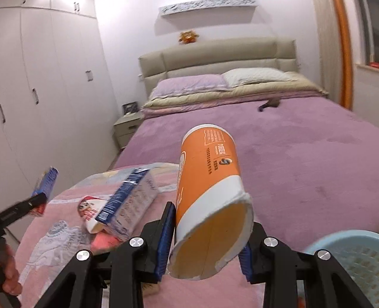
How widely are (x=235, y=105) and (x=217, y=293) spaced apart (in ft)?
4.560

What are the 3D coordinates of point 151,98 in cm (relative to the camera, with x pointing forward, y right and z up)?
(158.6, -34.9, 50.4)

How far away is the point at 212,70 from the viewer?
1.842 metres

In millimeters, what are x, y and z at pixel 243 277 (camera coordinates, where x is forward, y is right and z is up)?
(184, 66, -155)

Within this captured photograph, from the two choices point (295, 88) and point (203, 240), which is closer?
point (203, 240)

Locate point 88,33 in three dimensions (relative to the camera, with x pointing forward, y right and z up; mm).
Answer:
(1542, -1207, 1417)

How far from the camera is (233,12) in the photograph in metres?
1.668

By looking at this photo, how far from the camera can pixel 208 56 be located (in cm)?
181.4

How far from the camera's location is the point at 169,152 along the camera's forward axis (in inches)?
36.45

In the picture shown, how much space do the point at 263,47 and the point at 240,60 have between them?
0.346 m

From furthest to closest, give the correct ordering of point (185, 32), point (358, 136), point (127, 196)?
point (185, 32)
point (358, 136)
point (127, 196)

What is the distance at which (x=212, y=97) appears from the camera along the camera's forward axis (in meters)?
1.469

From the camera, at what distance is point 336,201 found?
1.387ft

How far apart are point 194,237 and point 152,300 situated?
19.0 cm

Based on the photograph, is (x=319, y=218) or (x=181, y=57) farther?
(x=181, y=57)

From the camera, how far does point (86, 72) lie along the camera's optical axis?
5.182ft

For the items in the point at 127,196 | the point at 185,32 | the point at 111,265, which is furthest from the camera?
the point at 185,32

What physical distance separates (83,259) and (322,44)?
2723mm

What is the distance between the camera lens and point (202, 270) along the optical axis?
84mm

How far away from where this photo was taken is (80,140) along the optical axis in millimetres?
1487

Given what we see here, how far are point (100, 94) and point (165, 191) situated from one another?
1968 millimetres

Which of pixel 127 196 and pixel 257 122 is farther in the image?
pixel 257 122

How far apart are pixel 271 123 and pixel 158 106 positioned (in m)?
0.942
